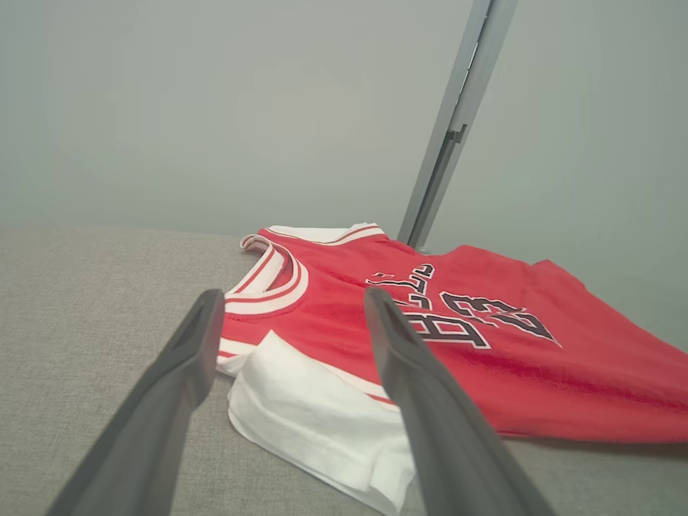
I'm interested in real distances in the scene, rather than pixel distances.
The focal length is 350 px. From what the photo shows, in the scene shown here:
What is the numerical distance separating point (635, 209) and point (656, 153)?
0.126 meters

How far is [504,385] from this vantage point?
259mm

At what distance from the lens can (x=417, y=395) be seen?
0.238 ft

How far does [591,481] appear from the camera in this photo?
0.713 feet

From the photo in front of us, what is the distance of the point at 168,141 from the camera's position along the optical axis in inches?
22.79

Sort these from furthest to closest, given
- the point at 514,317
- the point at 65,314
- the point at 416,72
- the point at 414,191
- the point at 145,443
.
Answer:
the point at 414,191 > the point at 416,72 > the point at 514,317 > the point at 65,314 > the point at 145,443

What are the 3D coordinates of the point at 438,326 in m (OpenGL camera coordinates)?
(0.075, -0.056, -0.292)

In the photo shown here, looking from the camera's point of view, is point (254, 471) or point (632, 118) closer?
point (254, 471)

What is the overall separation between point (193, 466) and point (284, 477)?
1.86 inches

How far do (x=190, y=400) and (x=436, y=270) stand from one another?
1.194ft

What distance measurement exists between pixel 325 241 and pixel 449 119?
15.87 inches

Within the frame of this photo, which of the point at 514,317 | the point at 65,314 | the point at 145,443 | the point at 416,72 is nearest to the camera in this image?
the point at 145,443

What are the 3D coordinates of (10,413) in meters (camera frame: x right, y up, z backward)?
(-0.185, -0.086, -0.165)

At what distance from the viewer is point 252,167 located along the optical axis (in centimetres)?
63.4

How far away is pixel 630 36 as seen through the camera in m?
0.658

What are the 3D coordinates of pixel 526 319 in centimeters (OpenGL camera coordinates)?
(16.5, -5.7, -33.8)

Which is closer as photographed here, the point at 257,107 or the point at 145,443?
the point at 145,443

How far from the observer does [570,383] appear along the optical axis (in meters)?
0.265

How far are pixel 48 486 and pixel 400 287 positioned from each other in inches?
11.61

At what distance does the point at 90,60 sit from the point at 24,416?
552 millimetres

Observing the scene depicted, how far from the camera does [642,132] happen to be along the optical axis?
75.4cm

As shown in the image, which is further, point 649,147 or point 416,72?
point 649,147

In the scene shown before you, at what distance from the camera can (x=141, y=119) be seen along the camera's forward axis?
55.3cm
